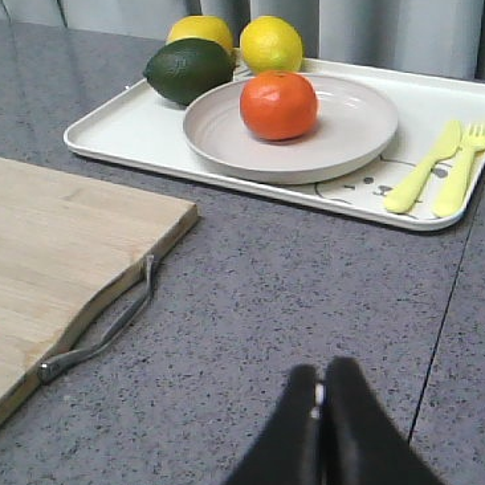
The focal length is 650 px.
Is the orange at pixel (x=277, y=101) more than 4 centimetres wide from edge to edge?
A. No
B. Yes
-> B
In the picture, would the white tray at pixel (x=135, y=129) be moved right or left to get to the off-white plate at pixel (x=357, y=118)?
A. right
B. left
-> A
If the white tray at pixel (x=135, y=129) stays put, which way does the orange at pixel (x=277, y=101) go to reach it, right or left?
A. right
B. left
-> B
